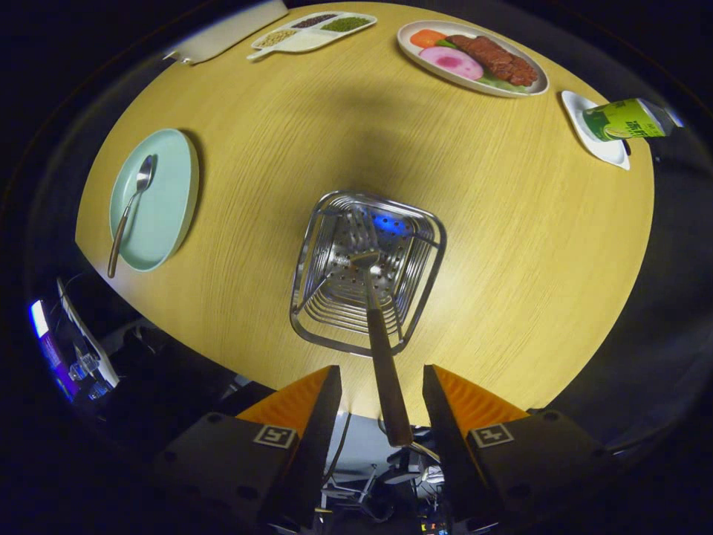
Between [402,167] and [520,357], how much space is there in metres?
0.28

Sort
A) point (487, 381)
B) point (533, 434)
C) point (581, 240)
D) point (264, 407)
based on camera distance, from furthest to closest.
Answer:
1. point (487, 381)
2. point (581, 240)
3. point (264, 407)
4. point (533, 434)

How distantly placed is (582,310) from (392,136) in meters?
0.33

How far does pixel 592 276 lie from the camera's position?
194 mm

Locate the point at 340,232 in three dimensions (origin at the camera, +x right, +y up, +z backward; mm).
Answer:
(-15, 36, -221)

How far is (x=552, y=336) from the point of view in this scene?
217mm

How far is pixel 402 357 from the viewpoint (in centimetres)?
24.1

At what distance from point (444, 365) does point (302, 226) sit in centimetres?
22.7

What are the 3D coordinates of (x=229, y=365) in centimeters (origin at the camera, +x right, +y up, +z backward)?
(-17.8, -14.8, -27.3)

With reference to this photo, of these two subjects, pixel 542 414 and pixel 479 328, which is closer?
pixel 542 414

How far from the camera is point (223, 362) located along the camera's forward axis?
0.27 metres

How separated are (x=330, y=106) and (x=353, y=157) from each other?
80 millimetres

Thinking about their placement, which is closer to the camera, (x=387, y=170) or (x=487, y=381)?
(x=387, y=170)

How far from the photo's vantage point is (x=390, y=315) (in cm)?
23.0

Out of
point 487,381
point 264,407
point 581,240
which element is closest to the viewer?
point 264,407

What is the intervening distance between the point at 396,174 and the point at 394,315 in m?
0.15

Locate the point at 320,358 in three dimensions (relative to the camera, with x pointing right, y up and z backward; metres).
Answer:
(-0.042, -0.115, -0.252)

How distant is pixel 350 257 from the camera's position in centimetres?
22.1

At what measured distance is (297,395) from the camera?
0.343 feet

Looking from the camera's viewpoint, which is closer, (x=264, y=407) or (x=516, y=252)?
(x=264, y=407)

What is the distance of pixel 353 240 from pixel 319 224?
0.04 m

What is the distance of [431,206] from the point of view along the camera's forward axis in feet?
0.68

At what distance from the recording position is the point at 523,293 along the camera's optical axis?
0.21m
